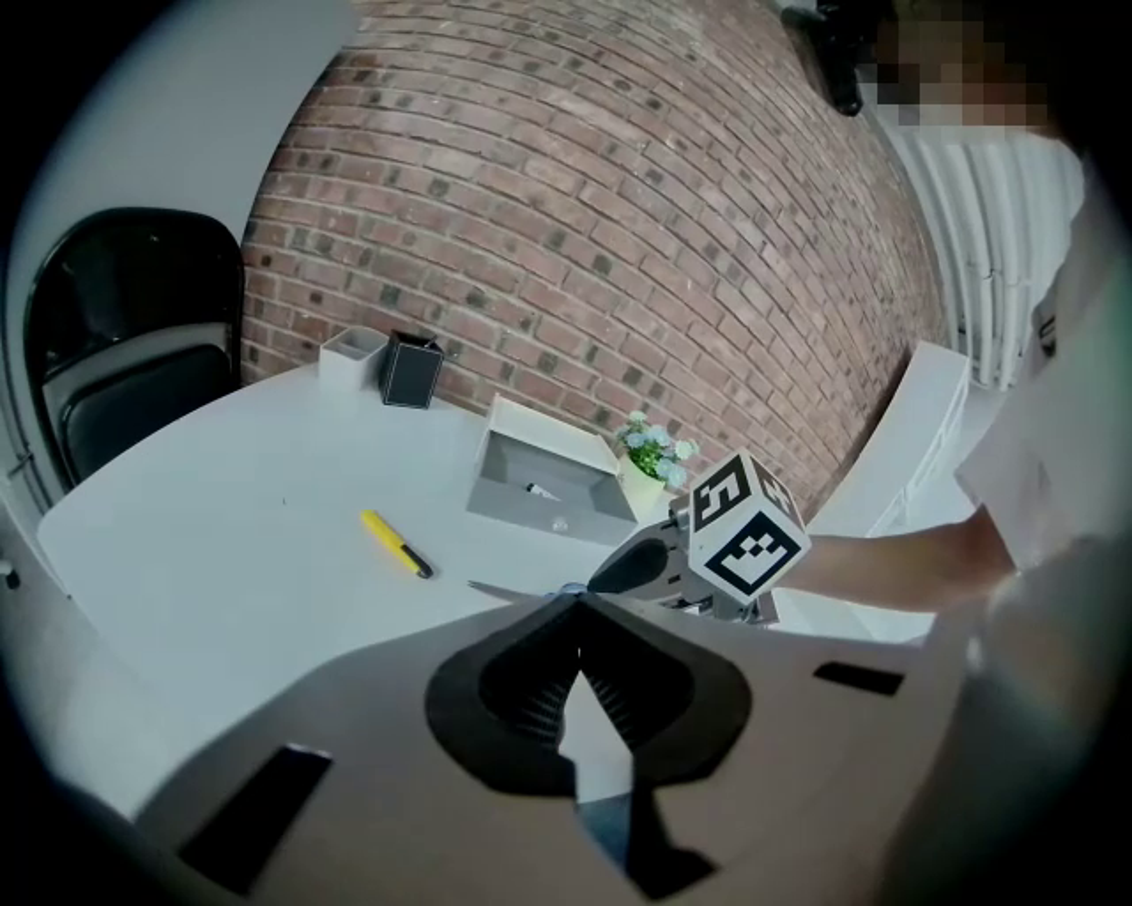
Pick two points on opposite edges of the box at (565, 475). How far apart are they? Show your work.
Actual span ≈ 24.7 cm
Edges: (480, 452), (621, 491)
Span in the image = √((621 - 480)² + (491 - 452)²) = 146 px
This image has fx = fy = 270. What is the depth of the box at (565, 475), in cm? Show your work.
Distance = focal length × actual span / span in the image = 270 × 24.7 / 146 = 45.7 cm
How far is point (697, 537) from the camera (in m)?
0.17
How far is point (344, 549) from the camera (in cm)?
19.1
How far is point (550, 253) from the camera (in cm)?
45.5
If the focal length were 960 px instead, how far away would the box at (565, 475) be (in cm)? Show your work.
Distance = focal length × actual span / span in the image = 960 × 24.7 / 146 = 162.4 cm
